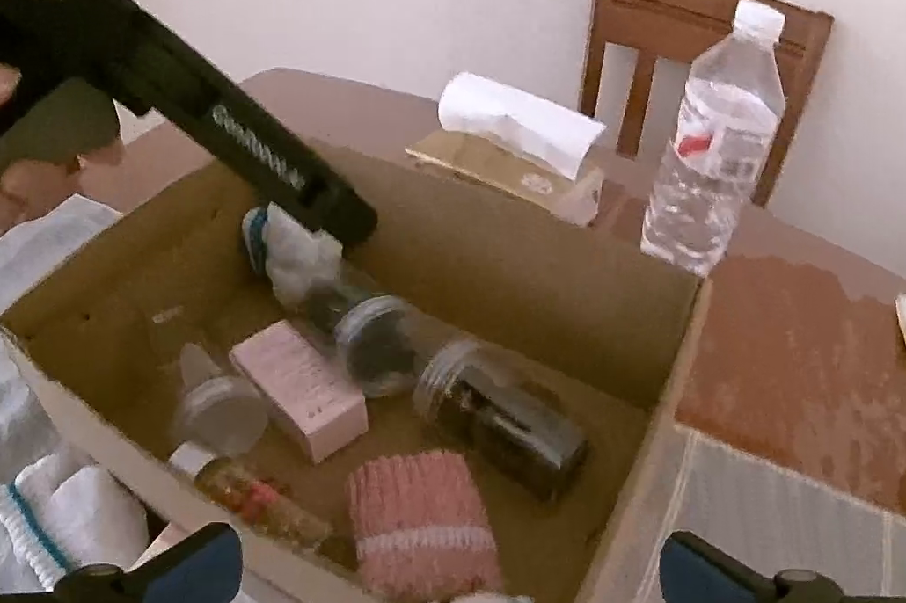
Getting the pink knitted roll to the open cardboard box at (x=661, y=343) means moving it which way on screen, right or left? Answer: Right
From the camera's view, does the pink carton at (x=300, y=387) sit to the right or to the left of the open cardboard box at (x=661, y=343)? Answer: Left
Is the 10 cm finger gap wide enough to fit the pink carton at (x=300, y=387)? Write 1 for yes and 0 for no. Answer: 1
Moving the pink knitted roll toward the pink carton at (x=300, y=387): up or down, as seen in the picture? Answer: Up
